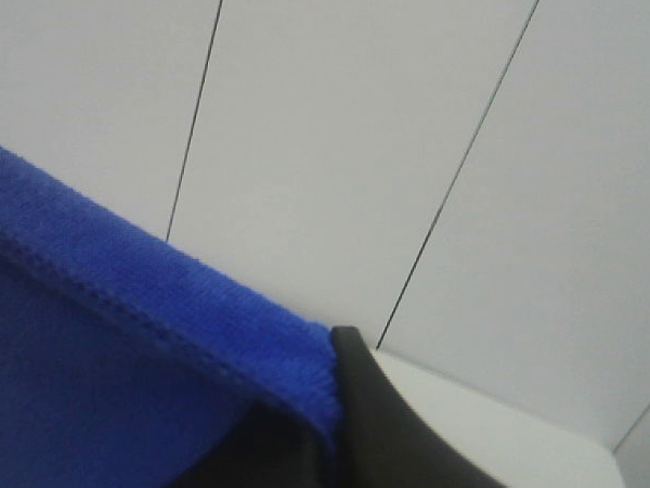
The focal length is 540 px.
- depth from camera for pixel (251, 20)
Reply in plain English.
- 625 millimetres or so.
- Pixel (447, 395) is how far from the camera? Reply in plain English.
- Maybe 798 millimetres.
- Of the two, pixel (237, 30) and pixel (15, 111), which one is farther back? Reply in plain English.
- pixel (15, 111)
